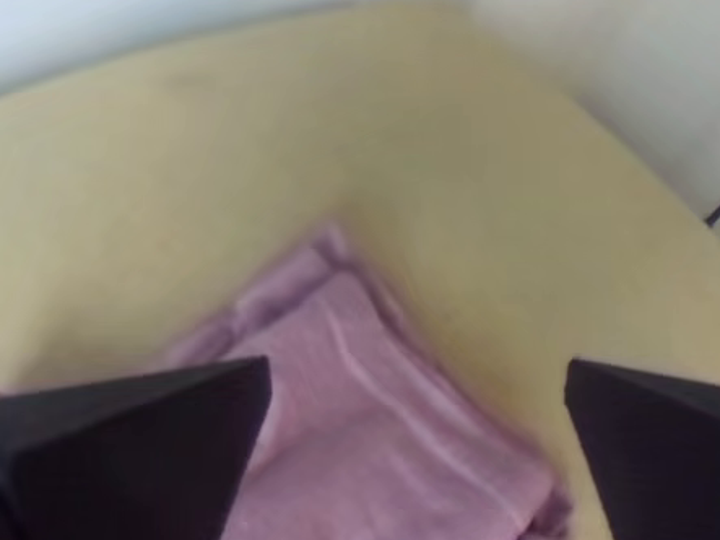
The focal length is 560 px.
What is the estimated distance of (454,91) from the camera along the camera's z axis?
43.1 cm

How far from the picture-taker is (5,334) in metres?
0.214

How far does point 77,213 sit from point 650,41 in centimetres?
152.7

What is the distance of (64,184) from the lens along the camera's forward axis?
0.270 meters

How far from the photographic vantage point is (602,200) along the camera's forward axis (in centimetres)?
40.4

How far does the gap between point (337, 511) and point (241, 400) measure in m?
0.130

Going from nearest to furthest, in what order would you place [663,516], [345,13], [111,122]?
[663,516], [111,122], [345,13]

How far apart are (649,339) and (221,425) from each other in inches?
12.48

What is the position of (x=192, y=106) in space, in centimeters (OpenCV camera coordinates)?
(-10.7, -10.1, 33.2)

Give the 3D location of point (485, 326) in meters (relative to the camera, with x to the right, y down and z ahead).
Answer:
(0.067, 0.031, 0.298)

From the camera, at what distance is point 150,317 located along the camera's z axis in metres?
0.244

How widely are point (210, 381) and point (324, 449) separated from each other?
148 millimetres

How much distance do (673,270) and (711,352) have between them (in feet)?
0.237

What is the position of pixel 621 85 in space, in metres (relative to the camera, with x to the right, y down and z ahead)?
(0.754, -0.532, 1.438)

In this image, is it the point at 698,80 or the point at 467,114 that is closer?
the point at 467,114

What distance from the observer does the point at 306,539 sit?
20.0 cm

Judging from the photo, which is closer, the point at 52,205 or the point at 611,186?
the point at 52,205

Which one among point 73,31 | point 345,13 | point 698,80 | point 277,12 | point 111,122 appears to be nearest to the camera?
point 111,122

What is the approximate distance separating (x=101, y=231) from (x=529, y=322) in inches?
9.29

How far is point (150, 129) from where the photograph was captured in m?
0.311

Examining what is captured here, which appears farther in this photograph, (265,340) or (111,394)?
(265,340)

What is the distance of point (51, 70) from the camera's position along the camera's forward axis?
0.385 metres

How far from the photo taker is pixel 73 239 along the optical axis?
253mm
